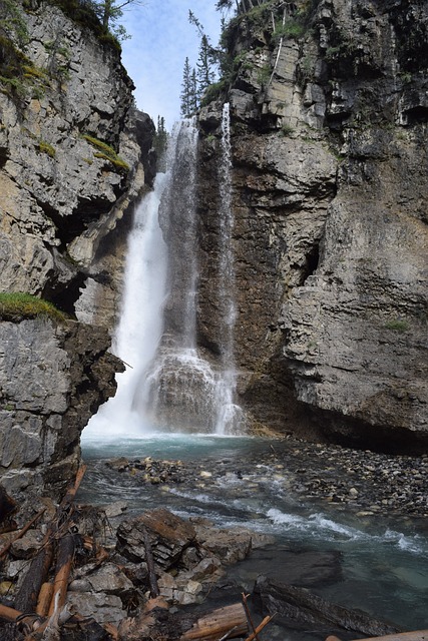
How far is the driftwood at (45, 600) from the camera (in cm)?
506.6
